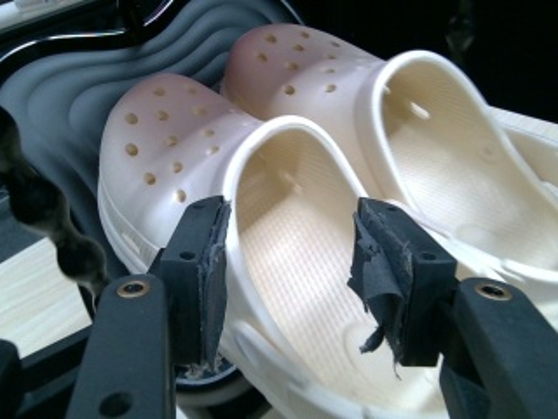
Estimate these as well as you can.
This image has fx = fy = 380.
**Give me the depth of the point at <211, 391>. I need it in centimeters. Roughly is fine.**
20

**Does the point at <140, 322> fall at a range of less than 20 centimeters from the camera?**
yes

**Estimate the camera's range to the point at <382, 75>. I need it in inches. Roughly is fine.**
7

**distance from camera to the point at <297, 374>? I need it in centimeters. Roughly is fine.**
13

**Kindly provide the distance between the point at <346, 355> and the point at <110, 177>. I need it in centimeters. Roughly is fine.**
15

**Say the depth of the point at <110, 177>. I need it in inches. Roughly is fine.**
8

